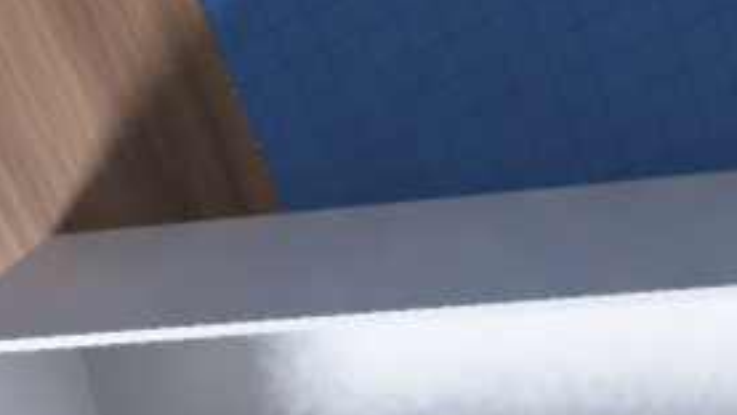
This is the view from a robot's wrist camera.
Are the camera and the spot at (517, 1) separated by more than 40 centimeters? no
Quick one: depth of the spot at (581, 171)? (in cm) 25.8 centimeters
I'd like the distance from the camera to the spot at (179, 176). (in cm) 26.6 centimeters
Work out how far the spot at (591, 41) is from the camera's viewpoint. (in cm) 24.5 centimeters
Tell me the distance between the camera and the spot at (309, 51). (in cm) 25.2 centimeters
